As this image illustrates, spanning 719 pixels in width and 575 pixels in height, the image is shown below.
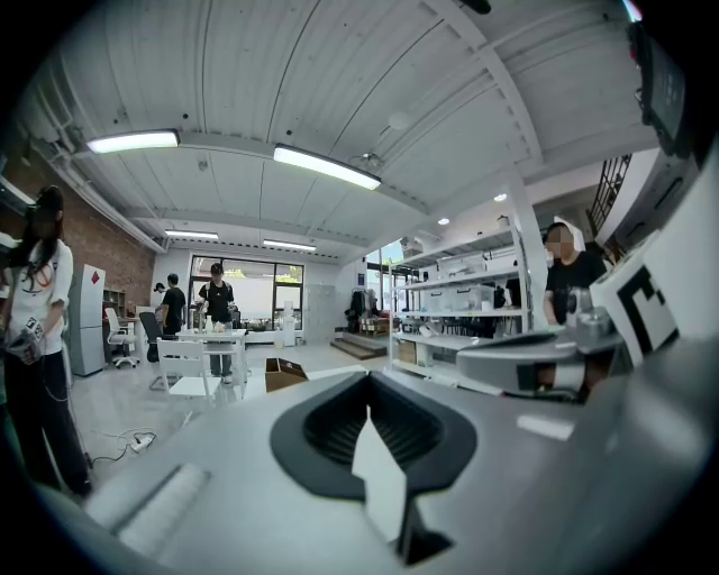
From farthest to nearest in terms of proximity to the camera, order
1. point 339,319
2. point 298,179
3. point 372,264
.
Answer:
1. point 372,264
2. point 339,319
3. point 298,179

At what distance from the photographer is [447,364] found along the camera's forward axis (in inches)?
85.58

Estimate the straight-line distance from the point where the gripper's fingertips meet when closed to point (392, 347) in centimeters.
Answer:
282.5

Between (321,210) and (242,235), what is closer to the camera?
(321,210)

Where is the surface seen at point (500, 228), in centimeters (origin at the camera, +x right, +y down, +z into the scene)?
(142.1, -61.4, 144.1)

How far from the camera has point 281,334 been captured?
4210mm

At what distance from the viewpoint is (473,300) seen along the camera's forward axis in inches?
69.08

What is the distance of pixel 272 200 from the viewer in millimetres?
2421

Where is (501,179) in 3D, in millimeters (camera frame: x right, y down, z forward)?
(1835, -1447, 1666)

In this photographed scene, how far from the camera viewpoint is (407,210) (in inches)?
115.09

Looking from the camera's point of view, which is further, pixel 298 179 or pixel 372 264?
pixel 372 264

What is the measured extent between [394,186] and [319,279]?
3.431 metres

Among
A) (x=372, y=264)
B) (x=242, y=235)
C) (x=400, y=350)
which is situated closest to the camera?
(x=400, y=350)

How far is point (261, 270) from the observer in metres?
4.372

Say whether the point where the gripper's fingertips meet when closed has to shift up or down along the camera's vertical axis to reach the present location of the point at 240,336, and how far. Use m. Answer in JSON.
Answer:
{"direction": "down", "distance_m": 0.521}

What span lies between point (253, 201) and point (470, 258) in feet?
11.060

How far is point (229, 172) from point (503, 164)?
3.603 m

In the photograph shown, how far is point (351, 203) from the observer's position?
8.874 feet

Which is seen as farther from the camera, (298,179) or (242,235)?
(242,235)

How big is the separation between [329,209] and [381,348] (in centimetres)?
298.4

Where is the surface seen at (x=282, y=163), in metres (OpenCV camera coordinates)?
(-1.001, -1.526, 1.699)

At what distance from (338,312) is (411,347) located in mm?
3117

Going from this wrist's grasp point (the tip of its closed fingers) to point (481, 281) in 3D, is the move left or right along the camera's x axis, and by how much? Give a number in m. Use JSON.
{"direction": "right", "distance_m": 1.491}

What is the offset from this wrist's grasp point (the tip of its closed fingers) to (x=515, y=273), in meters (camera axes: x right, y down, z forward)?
(1.547, -0.196, 1.300)

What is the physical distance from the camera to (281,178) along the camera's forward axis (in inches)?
77.00

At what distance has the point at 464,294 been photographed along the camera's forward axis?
184.1 cm

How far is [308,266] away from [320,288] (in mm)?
728
